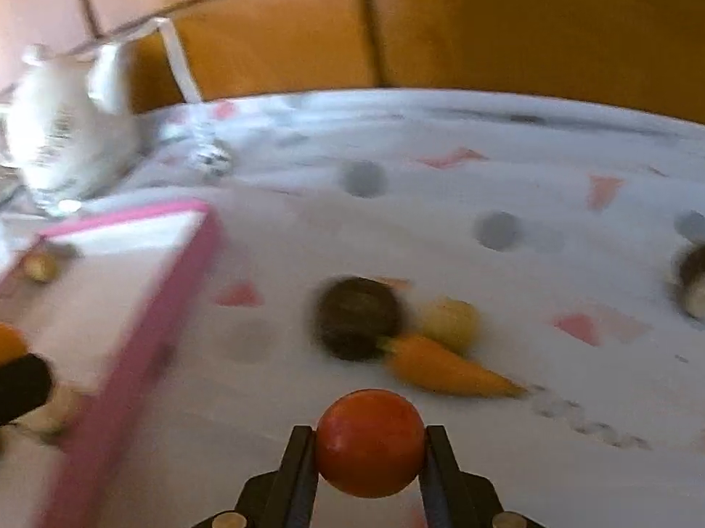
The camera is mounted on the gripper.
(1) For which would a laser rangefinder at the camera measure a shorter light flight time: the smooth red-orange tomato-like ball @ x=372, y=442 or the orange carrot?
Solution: the smooth red-orange tomato-like ball
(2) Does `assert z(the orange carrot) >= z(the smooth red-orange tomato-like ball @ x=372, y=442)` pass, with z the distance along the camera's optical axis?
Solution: yes
